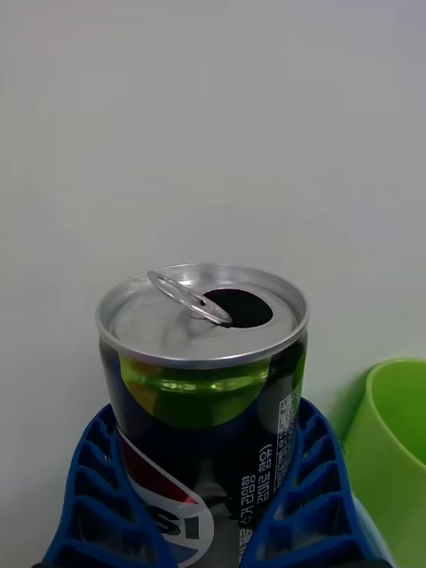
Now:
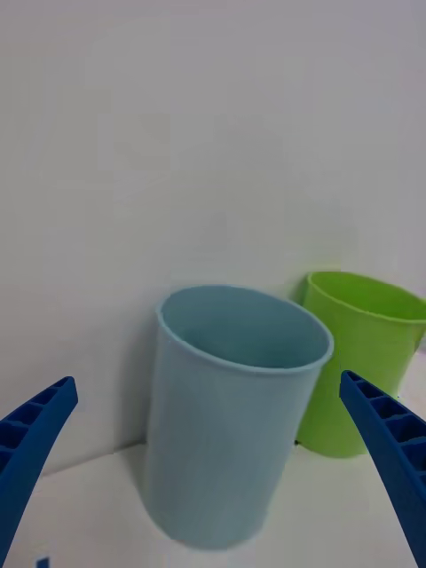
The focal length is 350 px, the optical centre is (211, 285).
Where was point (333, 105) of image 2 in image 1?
out of view
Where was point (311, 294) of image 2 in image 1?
[371, 417]
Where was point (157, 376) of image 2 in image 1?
out of view
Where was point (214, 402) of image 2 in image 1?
out of view
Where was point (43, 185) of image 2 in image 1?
out of view
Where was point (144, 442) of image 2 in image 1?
out of view
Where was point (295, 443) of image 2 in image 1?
out of view
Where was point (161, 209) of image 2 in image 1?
[92, 336]
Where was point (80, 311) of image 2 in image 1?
out of view
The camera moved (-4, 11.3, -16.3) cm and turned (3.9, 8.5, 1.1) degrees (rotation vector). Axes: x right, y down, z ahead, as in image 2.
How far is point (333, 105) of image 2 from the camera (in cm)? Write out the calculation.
In image 1: out of view, so can't triangulate
Depth: about 38.9 cm
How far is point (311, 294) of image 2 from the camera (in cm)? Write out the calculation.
In image 1: (371, 417)
Lens distortion: small
Corrected for the turn = (371, 417) rotated by (-3.9, -8.5, -1.1) degrees = (318, 434)
Shift in y = 434 - 294 = 140 px
Pixels from centre = 434 - 285 = 149 px
Depth = (focal length * move down - pixels from centre * move ahead) / shift = (350 * 11.3 - 149 * (-16.3)) / 140 = (3955 - (-2428.7)) / 140 = 6383.7 / 140 = 45.6 cm
